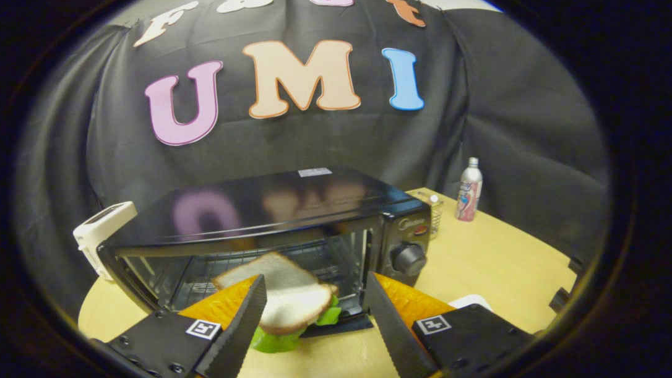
Input: Answer this for the image: the open toaster oven @ (263, 214) closer to the camera than the surface at (424, 73)?
(A) Yes
(B) No
Output: (A)
Input: Answer this for the image: the surface at (200, 330) closer to the camera than the surface at (192, 218)?
(A) Yes
(B) No
Output: (A)
Input: Answer this for the image: the sandwich @ (286, 298) closer to the camera than the surface at (444, 294)?
(A) Yes
(B) No
Output: (A)
Input: Answer this for the image: the surface at (220, 174) closer to the camera than the surface at (312, 285)?
(A) Yes
(B) No
Output: (B)
Input: Give me the range from the camera to the surface at (341, 229).
(A) 93 millimeters
(B) 244 millimeters
(C) 151 millimeters
Output: (C)
